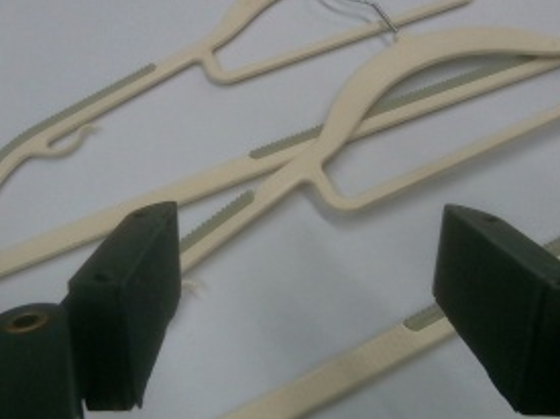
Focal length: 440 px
Note to self: check how much farther the surface at (332, 88) is from the camera than the surface at (174, 391). (Unit: mm) A rough figure will do.

60 mm, approximately.

Note to self: check how much farther the surface at (186, 55) is from the camera than the surface at (133, 180). (Unit: mm) A rough figure will do.

32 mm, approximately.

Note to self: check how much farther the surface at (113, 35) is from the camera than the surface at (420, 397). (Unit: mm) A rough figure will do.

89 mm, approximately.

What's the camera depth reading for the surface at (139, 143), in mm? A rough figure will do.

Around 206 mm.

If I drew a straight line from the surface at (133, 180) to the surface at (332, 88), how long would it be, in mm? A rough figure will do.

Looks like 104 mm.

